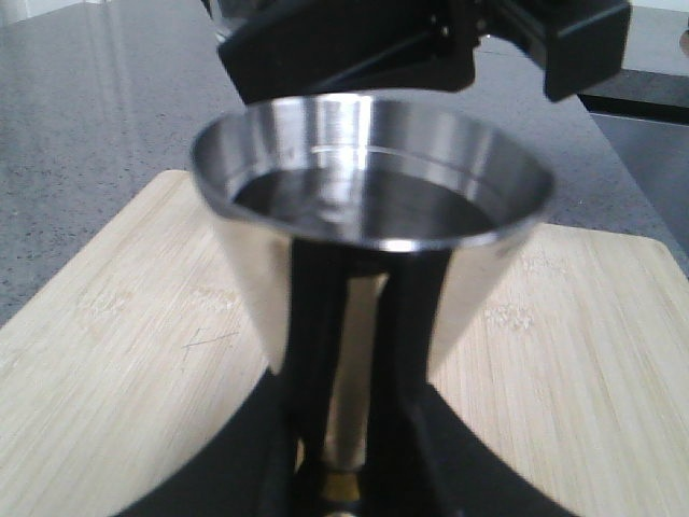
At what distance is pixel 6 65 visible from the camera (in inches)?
18.97

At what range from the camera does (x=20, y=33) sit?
0.569m

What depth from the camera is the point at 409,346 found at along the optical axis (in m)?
0.066

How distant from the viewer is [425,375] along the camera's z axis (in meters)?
0.077

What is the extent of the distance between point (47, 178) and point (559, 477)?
0.308 metres

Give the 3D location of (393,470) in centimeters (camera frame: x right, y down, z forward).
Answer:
(0.8, 3.7, 8.5)

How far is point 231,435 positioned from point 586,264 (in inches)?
8.94

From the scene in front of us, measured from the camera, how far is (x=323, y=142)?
0.298ft

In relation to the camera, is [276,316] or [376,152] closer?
[276,316]

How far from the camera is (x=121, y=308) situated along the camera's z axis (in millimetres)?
204

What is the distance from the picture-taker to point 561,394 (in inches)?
7.39

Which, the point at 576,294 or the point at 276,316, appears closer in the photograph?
the point at 276,316

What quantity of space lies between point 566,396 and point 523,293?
0.056 metres

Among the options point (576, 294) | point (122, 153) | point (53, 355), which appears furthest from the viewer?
point (122, 153)

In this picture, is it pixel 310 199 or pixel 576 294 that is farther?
pixel 576 294

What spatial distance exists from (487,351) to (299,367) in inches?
5.73

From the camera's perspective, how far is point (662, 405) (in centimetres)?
18.8

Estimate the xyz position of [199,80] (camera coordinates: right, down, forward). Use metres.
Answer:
(-0.135, -0.145, 0.494)

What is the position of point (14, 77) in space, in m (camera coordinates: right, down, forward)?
(-0.282, -0.137, 0.458)

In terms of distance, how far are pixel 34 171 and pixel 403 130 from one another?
30.5cm

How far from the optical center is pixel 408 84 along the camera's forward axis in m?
0.164

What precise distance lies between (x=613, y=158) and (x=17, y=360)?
0.415 meters

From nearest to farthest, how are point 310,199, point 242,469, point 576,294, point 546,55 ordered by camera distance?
point 242,469, point 310,199, point 546,55, point 576,294
